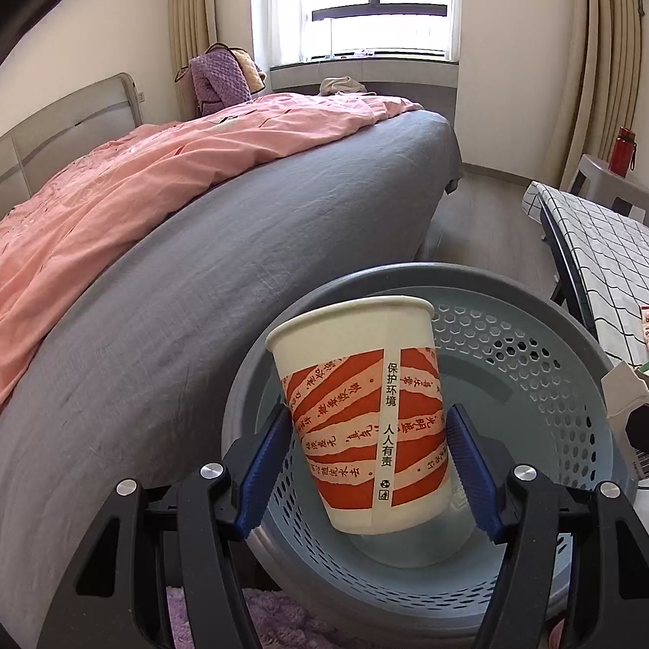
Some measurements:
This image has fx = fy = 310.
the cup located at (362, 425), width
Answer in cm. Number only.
5.6
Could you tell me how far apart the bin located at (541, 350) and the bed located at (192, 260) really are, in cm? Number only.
31.6
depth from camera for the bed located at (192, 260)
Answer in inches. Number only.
9.3
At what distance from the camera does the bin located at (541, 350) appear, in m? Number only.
0.232
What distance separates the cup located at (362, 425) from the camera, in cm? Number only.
9.6
